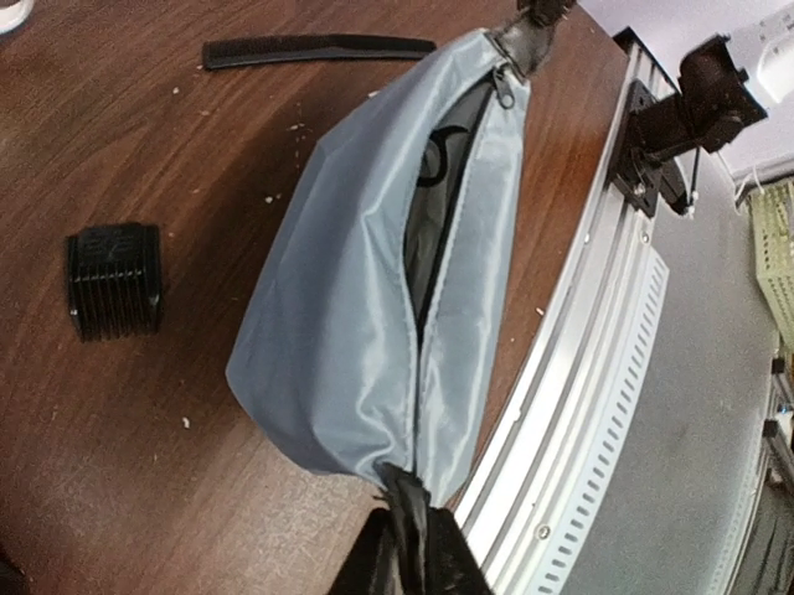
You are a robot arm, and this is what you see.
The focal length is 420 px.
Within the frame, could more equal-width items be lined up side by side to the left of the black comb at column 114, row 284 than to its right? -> no
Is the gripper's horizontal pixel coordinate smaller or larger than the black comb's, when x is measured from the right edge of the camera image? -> smaller
